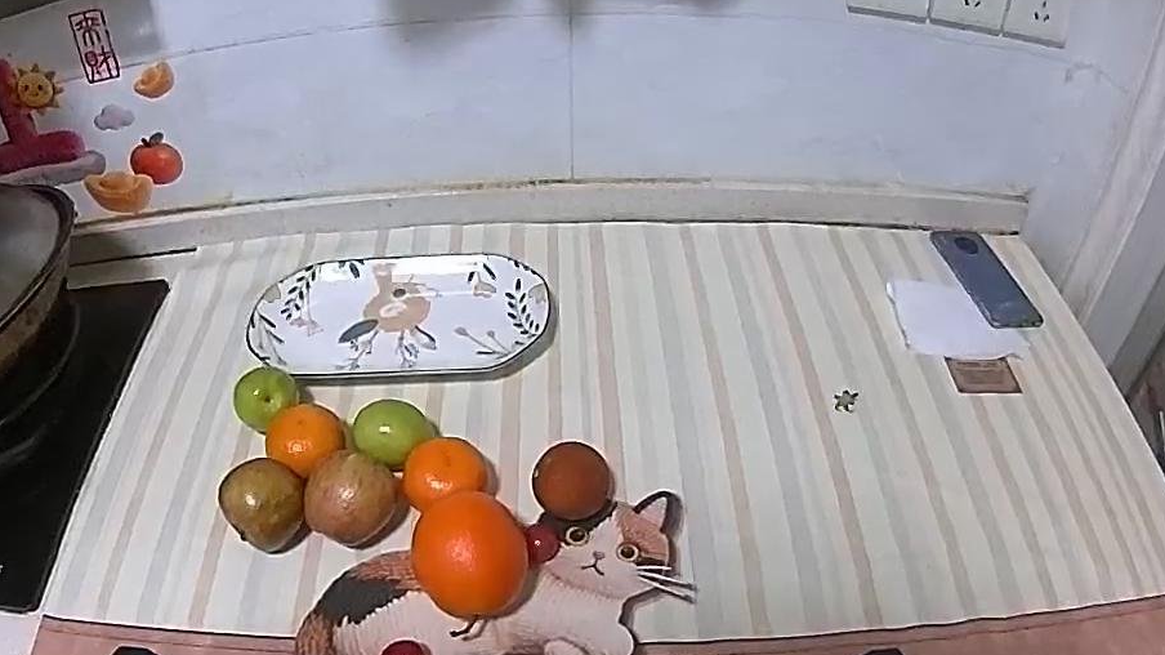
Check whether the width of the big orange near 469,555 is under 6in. Yes.
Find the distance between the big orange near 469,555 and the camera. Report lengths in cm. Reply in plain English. From where the picture was taken, the big orange near 469,555 is about 49.6cm away.
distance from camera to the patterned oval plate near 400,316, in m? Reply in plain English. The camera sees the patterned oval plate near 400,316 at a depth of 0.730m.
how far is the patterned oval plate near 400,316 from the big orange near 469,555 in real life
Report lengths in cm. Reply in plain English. Straight-line distance, the big orange near 469,555 to the patterned oval plate near 400,316: 30.5cm.
